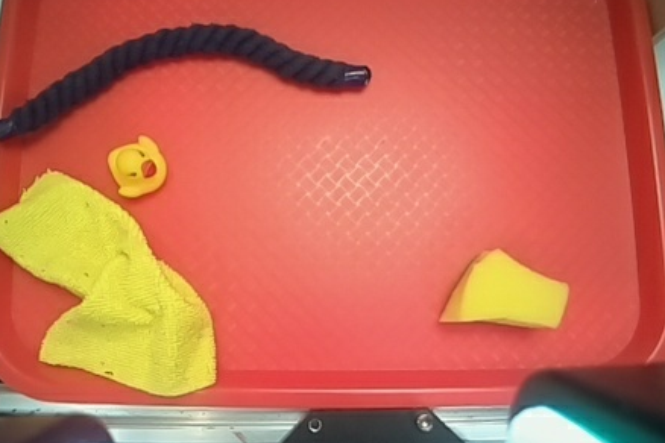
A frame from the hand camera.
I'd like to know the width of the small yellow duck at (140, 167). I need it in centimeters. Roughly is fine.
3 centimeters.
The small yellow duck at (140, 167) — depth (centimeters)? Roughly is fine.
30 centimeters.
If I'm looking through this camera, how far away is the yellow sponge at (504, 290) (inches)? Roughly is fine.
11 inches.
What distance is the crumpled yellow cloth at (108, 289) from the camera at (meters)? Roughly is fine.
0.27 meters.
